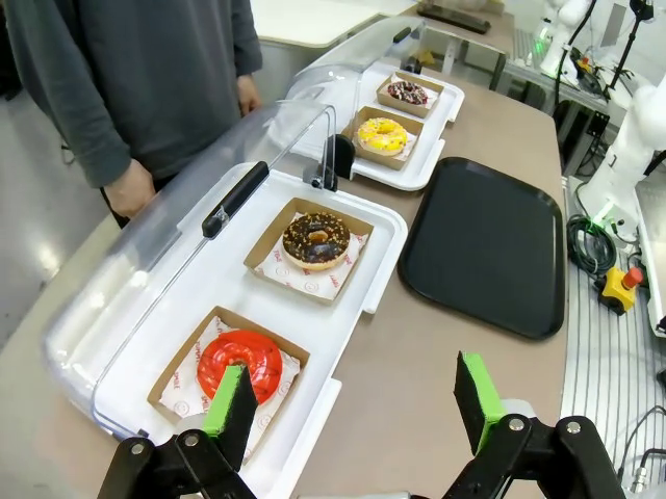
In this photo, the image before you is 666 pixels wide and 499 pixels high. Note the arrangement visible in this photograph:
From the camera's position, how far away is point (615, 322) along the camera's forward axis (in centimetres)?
66.4

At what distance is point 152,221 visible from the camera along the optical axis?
1.436 ft

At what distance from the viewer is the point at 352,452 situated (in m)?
0.374

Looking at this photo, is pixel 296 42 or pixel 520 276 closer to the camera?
pixel 520 276

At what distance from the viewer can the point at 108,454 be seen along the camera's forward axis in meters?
0.342

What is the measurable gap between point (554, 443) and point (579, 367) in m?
0.689

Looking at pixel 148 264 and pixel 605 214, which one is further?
pixel 605 214

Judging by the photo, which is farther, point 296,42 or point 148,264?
point 296,42

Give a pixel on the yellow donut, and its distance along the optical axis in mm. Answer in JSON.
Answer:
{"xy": [382, 135], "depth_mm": 683}

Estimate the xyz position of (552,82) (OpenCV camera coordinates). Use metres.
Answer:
(0.799, -0.629, 1.111)

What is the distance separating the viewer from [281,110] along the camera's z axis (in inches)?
21.78

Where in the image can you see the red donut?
(240, 365)

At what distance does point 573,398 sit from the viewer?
56.5 cm

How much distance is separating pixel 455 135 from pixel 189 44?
22.08 inches

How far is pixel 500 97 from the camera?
91.9 cm

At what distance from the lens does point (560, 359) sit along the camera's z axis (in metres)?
0.449

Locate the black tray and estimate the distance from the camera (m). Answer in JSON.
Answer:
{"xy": [487, 244], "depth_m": 0.574}

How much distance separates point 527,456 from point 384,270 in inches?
16.58

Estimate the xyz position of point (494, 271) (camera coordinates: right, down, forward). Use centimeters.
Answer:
(24.8, 2.6, 54.2)

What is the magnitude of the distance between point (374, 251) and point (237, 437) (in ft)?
1.438
